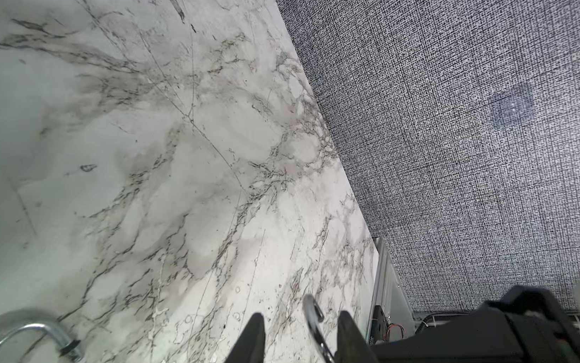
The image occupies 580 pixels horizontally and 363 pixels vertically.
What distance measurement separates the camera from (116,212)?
0.173 m

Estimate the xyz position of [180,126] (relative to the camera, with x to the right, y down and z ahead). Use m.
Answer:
(-0.105, -0.049, 0.235)

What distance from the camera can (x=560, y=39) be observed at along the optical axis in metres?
0.391

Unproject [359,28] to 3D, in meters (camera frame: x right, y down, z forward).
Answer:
(0.150, -0.305, 0.509)

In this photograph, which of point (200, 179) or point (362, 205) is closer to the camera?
point (200, 179)

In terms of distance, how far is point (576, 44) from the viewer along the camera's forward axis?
1.263 ft

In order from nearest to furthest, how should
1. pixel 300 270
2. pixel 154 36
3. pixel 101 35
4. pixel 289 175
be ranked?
1. pixel 101 35
2. pixel 154 36
3. pixel 300 270
4. pixel 289 175

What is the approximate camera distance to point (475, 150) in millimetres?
499

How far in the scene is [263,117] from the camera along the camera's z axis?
13.89 inches

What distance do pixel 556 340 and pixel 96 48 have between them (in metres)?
0.323

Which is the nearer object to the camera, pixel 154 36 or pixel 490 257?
pixel 154 36

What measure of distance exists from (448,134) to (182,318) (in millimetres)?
576

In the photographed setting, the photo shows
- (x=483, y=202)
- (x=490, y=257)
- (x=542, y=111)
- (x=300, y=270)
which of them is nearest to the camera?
(x=300, y=270)

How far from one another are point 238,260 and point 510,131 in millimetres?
570

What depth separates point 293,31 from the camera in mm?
568

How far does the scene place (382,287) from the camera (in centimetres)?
55.7

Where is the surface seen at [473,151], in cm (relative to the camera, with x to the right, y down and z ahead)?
(40.0, -6.1, 50.1)

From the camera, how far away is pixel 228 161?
0.894 ft

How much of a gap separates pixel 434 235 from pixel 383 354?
1.990 ft

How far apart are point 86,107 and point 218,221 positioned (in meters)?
0.130

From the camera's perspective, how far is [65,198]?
15.4 centimetres

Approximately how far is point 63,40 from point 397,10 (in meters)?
0.525
